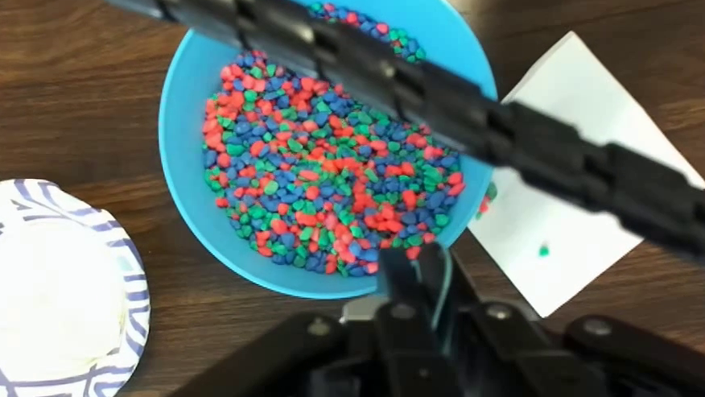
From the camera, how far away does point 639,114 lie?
362 mm

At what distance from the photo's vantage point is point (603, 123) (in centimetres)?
36.3

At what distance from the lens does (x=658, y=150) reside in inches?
14.29

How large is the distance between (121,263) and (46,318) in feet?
0.237

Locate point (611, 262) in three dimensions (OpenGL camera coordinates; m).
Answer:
(0.155, -0.039, -0.367)

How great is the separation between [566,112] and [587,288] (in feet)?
0.352

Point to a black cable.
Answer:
[447,100]

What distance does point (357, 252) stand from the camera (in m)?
0.309

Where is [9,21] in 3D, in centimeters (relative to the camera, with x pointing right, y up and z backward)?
(-22.3, 11.5, -37.4)

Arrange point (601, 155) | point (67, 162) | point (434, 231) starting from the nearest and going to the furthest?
1. point (601, 155)
2. point (434, 231)
3. point (67, 162)

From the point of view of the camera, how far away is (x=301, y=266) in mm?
326

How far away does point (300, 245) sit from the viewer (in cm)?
32.4

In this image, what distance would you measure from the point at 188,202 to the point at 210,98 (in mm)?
64

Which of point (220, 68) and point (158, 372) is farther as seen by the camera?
point (158, 372)

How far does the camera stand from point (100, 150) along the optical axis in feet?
1.232

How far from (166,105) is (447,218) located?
6.29 inches

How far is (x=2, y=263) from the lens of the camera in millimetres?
359

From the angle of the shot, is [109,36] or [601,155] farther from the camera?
[109,36]
